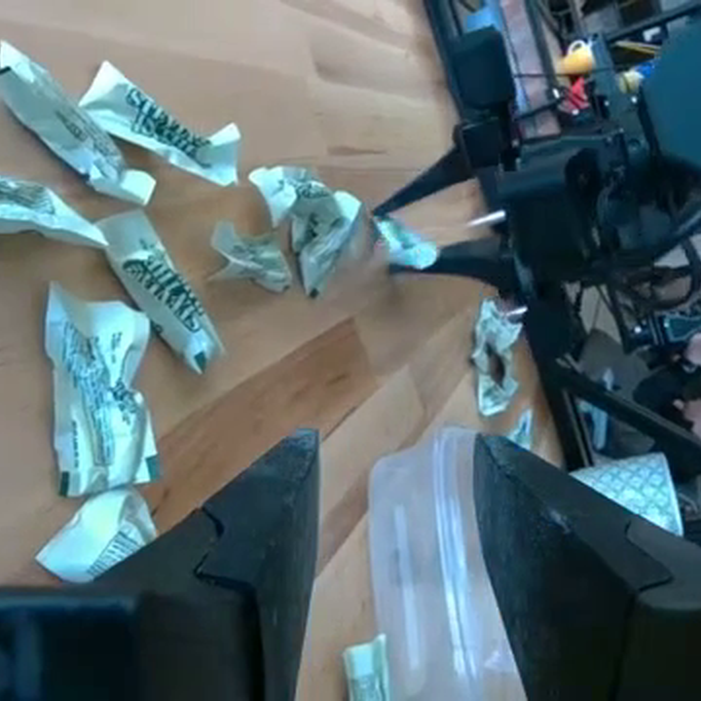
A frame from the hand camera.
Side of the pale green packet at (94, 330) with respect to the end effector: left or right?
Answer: Left
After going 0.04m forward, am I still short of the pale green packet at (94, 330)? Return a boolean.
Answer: True
